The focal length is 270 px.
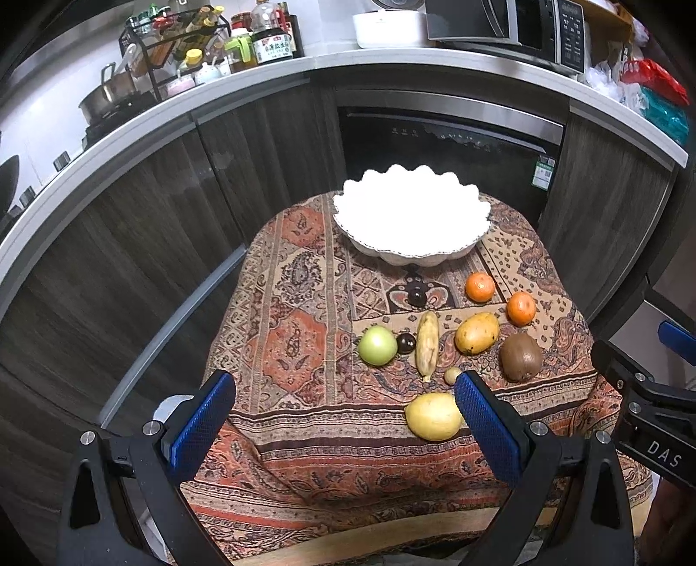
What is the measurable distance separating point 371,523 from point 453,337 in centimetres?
26.1

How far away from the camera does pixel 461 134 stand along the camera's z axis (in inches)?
20.13

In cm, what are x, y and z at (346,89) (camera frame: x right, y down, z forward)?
(0.8, -55.5, 56.3)

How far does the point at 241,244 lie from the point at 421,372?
0.516m

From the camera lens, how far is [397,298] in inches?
15.80

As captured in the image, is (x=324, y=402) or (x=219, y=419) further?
(x=324, y=402)

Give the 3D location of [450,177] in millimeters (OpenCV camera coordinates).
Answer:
(221, -245, 489)

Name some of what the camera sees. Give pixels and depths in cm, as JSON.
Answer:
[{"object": "banana", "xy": [427, 344], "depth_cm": 31.9}, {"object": "lemon", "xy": [434, 417], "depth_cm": 24.3}, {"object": "green apple", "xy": [377, 345], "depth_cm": 31.3}]

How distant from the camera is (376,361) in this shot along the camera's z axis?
317 mm

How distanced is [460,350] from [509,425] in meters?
0.273

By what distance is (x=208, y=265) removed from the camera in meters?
0.554

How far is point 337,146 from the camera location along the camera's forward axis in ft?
2.388

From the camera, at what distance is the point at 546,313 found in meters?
0.336

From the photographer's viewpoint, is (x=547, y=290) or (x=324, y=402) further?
(x=547, y=290)

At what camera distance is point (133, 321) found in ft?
1.371

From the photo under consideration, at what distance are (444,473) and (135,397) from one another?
0.632 meters

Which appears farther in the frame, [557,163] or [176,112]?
[557,163]

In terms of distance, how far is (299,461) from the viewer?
265 millimetres
